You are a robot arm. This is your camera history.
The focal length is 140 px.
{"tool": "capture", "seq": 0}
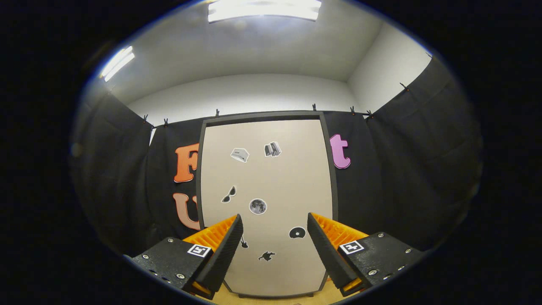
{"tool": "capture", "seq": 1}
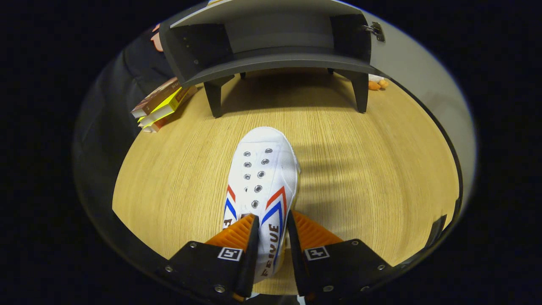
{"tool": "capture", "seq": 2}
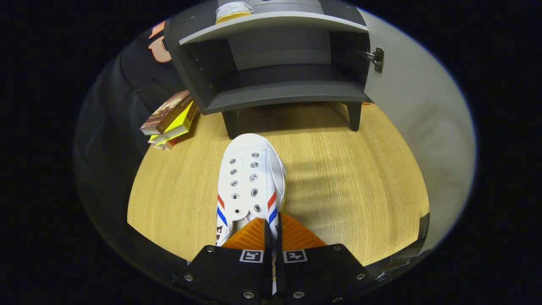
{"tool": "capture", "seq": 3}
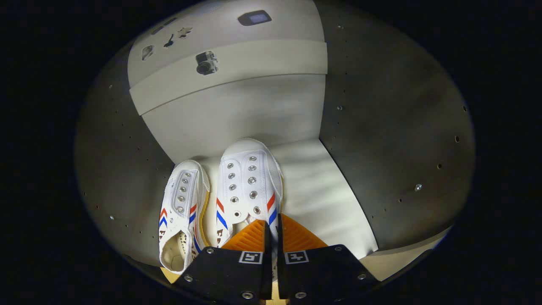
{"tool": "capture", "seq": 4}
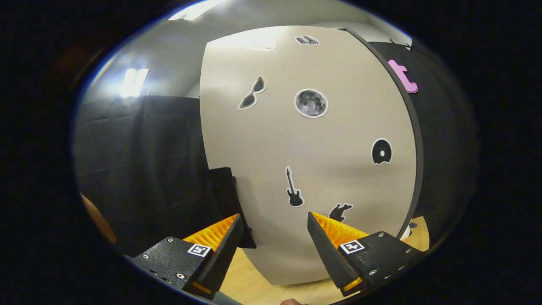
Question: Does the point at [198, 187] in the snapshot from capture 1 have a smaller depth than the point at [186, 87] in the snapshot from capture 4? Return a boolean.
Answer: True

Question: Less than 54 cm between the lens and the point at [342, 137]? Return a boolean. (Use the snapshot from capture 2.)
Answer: True

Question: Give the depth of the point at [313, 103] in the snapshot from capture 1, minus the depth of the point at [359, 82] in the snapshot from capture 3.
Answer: 15.7 cm.

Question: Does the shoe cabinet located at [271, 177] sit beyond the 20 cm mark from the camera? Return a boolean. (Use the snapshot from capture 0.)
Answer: True

